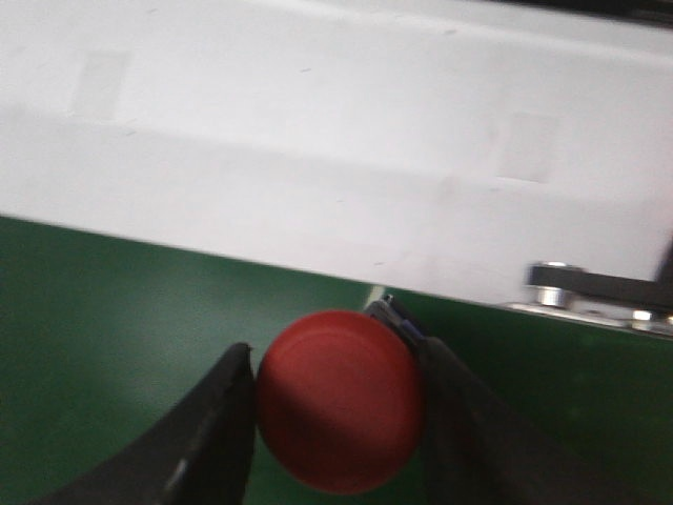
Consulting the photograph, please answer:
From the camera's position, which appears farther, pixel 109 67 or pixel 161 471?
pixel 109 67

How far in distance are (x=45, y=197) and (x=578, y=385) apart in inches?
12.51

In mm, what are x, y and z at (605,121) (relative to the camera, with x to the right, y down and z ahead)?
(158, -69, 304)

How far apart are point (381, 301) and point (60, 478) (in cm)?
16.8

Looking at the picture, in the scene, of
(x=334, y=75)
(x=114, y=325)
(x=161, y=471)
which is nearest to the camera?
(x=161, y=471)

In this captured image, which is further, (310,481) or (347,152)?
(347,152)

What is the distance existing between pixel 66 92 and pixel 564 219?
0.322 meters

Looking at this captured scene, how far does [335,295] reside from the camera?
0.231 m

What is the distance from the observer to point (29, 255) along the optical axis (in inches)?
10.07

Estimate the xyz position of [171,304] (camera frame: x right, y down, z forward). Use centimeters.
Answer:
(-7.4, 3.0, 24.0)

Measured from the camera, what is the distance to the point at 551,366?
0.219 meters

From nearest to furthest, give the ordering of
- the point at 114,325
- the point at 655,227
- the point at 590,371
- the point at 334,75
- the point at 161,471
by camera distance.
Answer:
the point at 161,471 < the point at 590,371 < the point at 114,325 < the point at 655,227 < the point at 334,75

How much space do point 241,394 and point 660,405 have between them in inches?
7.64

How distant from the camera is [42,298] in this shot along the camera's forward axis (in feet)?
0.827

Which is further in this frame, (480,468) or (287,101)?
(287,101)

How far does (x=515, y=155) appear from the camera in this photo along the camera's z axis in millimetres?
306

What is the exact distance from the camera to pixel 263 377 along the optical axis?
0.346 feet

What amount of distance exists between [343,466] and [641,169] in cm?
27.7

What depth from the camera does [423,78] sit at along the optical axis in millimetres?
321

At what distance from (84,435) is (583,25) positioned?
0.350 meters

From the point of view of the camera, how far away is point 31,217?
0.329 m

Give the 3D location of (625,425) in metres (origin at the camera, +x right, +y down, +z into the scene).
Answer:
(0.119, 0.076, 0.213)

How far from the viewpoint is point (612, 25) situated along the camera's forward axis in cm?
31.3
